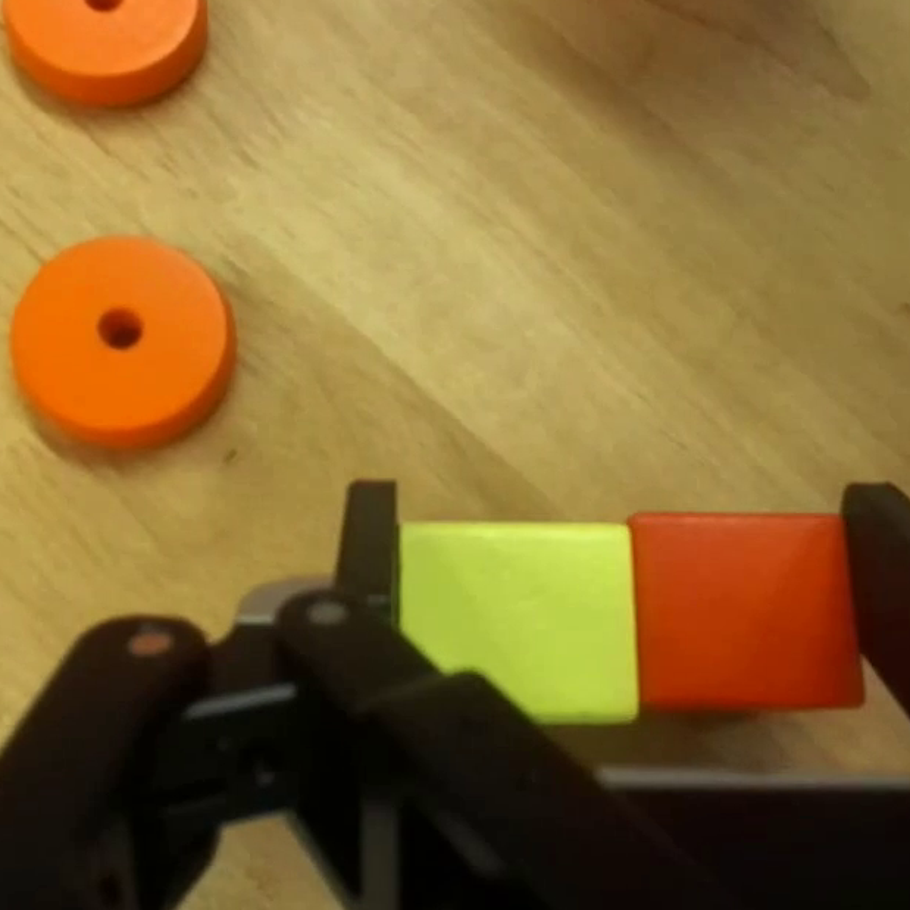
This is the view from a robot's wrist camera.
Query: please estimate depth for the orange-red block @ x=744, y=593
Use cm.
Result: I'd estimate 16.1cm.
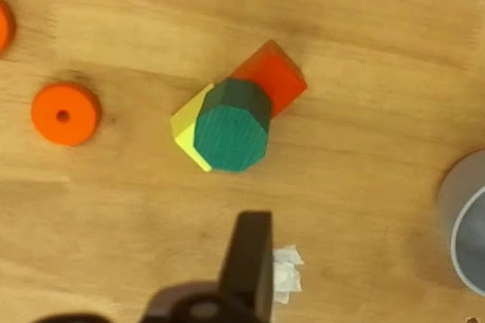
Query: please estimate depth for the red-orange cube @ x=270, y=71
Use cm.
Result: I'd estimate 39.8cm.
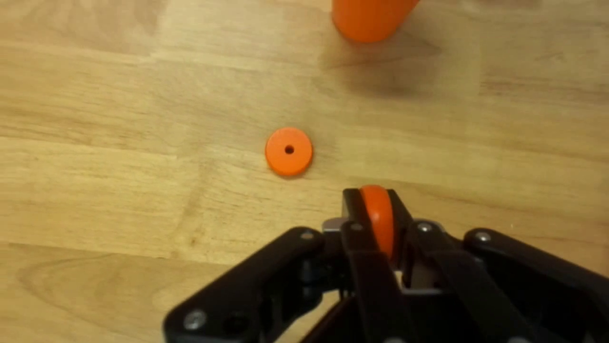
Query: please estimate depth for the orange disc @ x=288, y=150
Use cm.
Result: I'd estimate 26.6cm.
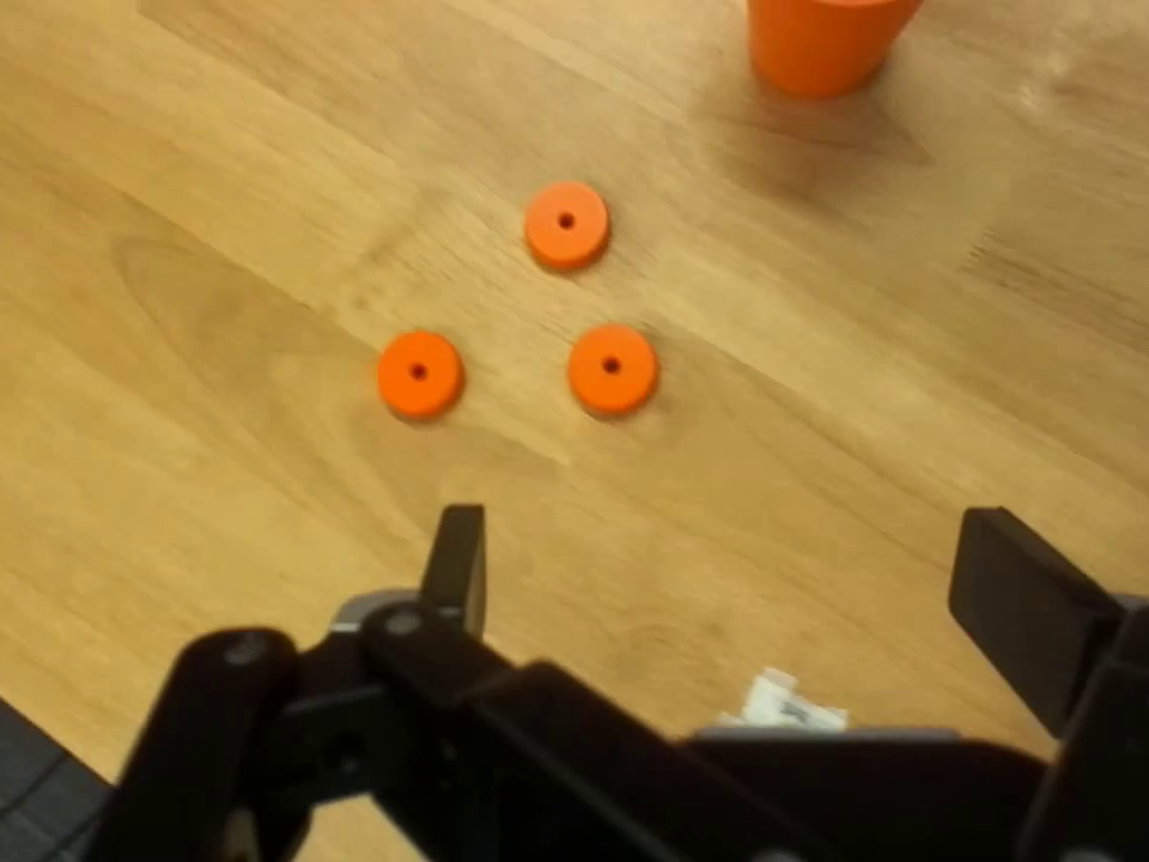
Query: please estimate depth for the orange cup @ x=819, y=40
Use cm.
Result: I'd estimate 32.2cm.
